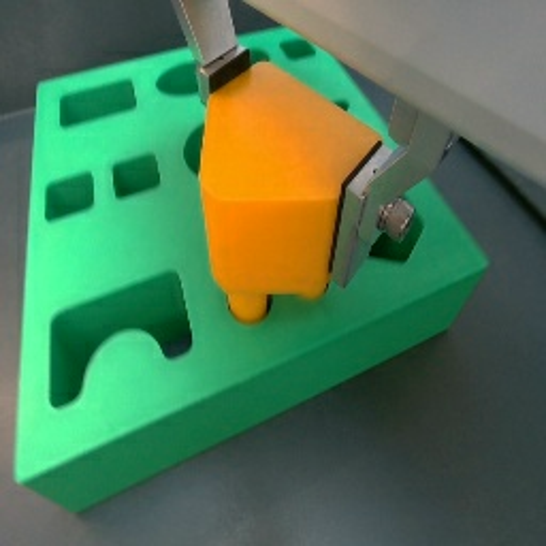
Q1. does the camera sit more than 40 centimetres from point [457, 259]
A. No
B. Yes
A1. A. No

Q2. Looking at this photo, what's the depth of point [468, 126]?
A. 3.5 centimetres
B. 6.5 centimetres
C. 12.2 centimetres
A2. B. 6.5 centimetres

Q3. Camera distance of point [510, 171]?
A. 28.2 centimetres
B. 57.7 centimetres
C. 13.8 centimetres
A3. A. 28.2 centimetres

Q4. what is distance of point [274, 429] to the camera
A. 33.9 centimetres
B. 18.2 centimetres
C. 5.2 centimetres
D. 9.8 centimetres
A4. B. 18.2 centimetres

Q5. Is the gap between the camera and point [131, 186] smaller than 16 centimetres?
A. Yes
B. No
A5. B. No

